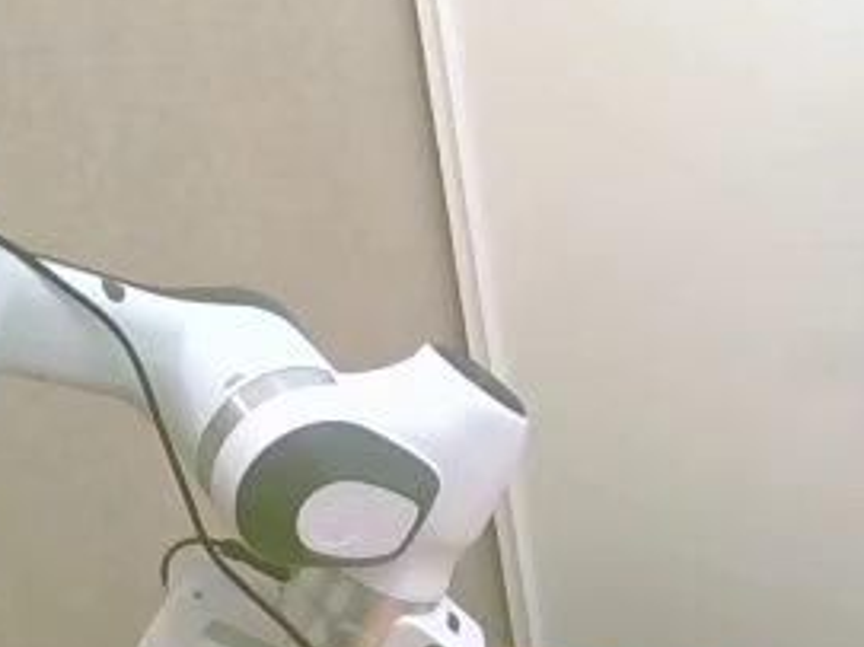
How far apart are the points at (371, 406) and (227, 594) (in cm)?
16.3
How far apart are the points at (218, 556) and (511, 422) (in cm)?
19.2
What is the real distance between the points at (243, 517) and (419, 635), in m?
0.142
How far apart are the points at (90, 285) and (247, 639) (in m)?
0.224
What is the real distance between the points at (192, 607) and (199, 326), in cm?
16.4
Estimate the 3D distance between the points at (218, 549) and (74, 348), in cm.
14.9
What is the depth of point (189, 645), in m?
0.729
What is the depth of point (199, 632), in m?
0.727
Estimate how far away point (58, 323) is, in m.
0.616
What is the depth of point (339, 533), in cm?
63.5
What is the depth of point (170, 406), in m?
0.672
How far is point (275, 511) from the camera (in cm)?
61.4
